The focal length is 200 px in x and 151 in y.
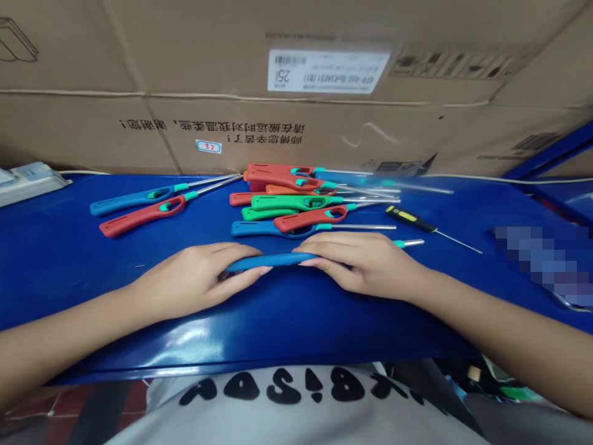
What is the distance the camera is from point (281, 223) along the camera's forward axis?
0.937 ft

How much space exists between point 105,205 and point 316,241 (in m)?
0.335

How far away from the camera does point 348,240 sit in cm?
20.9

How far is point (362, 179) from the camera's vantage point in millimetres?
419

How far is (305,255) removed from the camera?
8.68 inches

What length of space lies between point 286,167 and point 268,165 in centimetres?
3.7

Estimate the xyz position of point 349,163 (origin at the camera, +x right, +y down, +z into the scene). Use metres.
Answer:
(0.105, -0.158, 0.424)

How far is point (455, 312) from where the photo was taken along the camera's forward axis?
0.213 metres

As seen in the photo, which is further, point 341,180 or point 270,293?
point 341,180

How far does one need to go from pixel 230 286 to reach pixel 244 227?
0.127 m

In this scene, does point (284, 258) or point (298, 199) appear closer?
point (284, 258)

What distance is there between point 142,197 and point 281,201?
23.5 centimetres

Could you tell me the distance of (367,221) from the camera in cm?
35.2

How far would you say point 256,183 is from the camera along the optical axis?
0.356 meters

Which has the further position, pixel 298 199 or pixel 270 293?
pixel 298 199

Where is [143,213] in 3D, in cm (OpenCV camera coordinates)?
(-23.8, -1.8, 27.7)

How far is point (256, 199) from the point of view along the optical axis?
1.031 feet

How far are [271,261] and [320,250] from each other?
2.13 inches

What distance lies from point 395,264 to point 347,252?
0.145 feet

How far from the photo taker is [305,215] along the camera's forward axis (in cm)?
31.1

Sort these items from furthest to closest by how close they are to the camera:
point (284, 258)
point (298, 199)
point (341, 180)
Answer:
1. point (341, 180)
2. point (298, 199)
3. point (284, 258)

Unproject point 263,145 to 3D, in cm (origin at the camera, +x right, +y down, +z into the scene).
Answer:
(-5.9, -18.1, 34.6)

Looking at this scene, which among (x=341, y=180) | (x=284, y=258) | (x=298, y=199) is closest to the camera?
(x=284, y=258)
